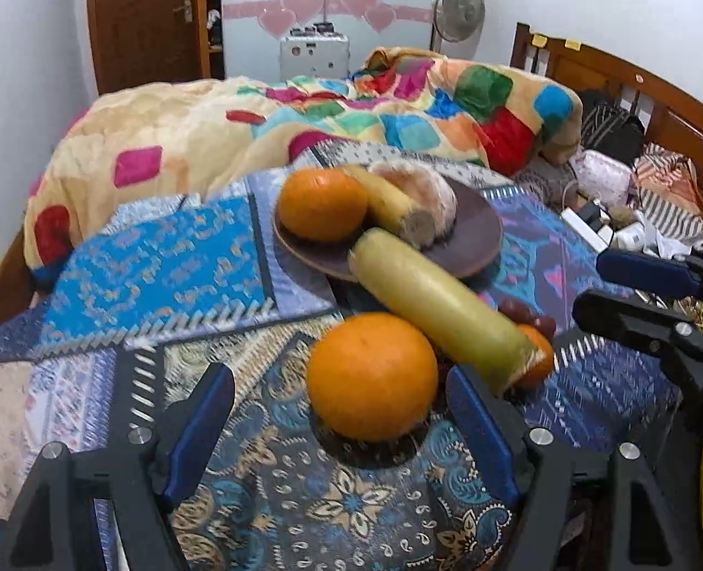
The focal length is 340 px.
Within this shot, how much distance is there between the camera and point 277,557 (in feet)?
0.356

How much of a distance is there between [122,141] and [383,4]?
1963 mm

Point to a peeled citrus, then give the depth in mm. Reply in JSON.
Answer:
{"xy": [428, 189], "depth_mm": 268}

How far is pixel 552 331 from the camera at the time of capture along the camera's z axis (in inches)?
7.75

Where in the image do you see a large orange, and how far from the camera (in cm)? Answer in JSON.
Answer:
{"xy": [372, 376], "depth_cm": 13.6}

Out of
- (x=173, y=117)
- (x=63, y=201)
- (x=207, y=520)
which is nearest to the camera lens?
(x=207, y=520)

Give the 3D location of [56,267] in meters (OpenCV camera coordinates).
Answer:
(-0.539, -0.029, 0.442)

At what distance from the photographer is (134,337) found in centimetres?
19.5

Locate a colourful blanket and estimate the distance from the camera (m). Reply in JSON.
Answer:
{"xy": [341, 112], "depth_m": 0.646}

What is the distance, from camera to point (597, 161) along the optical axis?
0.763m

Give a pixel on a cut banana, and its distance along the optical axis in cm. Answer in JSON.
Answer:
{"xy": [395, 205], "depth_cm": 24.8}

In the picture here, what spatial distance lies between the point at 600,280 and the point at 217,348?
1.060ft

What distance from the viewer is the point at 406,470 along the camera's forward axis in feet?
0.471

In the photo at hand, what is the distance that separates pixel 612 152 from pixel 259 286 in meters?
1.151

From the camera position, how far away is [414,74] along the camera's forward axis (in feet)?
2.722

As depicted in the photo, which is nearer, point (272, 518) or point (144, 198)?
point (272, 518)

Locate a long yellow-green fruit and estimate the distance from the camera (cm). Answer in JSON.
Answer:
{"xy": [439, 310], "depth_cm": 15.6}

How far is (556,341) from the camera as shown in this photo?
0.202 meters

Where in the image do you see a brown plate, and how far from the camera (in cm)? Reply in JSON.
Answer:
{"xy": [478, 233], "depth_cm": 26.9}

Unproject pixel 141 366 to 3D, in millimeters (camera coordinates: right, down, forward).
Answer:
(-132, 52, 180)

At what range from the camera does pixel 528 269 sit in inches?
10.26

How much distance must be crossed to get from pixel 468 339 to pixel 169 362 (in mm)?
172

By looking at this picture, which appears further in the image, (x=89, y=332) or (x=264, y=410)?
(x=89, y=332)
